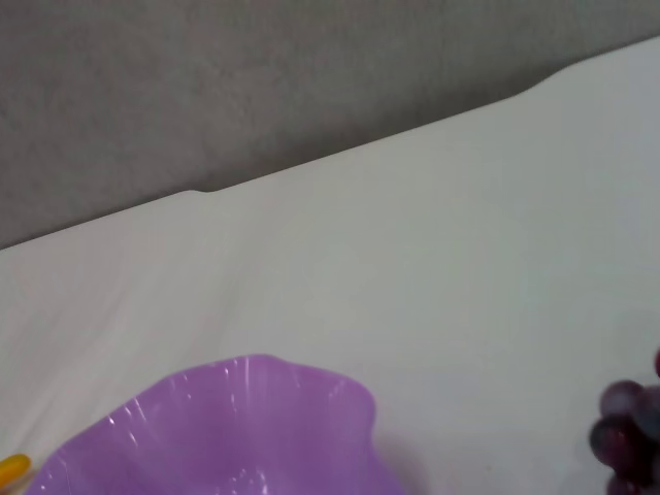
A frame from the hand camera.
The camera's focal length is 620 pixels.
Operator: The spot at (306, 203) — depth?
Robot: 21.7 inches
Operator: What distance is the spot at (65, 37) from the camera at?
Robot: 24.1 inches
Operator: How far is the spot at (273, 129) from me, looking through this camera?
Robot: 25.1 inches
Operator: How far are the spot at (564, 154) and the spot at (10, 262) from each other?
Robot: 25.7 inches
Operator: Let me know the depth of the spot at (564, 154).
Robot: 17.1 inches
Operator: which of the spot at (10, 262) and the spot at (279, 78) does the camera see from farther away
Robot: The spot at (10, 262)
